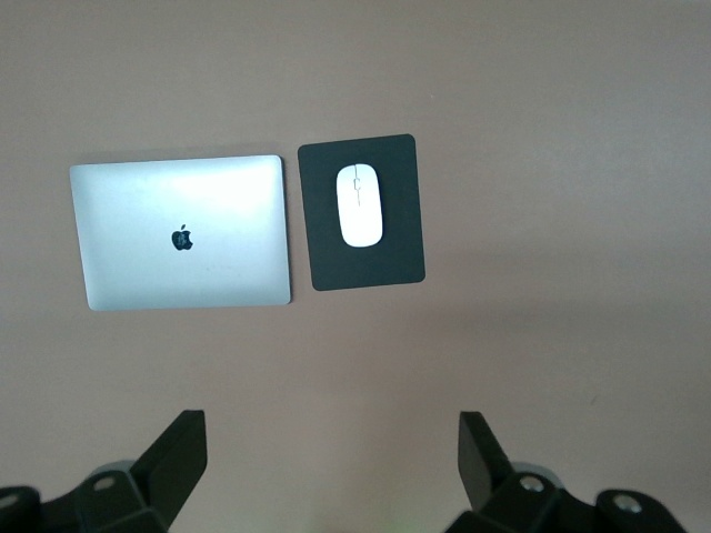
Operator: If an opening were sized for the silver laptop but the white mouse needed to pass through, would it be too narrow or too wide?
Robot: too wide
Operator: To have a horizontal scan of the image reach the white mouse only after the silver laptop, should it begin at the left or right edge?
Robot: left
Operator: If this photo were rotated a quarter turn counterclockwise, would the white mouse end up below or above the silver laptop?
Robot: above
